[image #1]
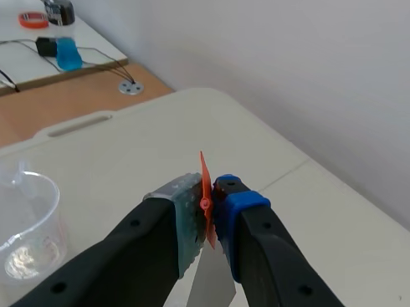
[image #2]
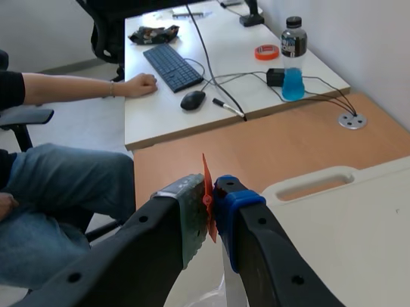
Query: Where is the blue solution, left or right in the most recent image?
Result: Right
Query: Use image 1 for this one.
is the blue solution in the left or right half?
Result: Left
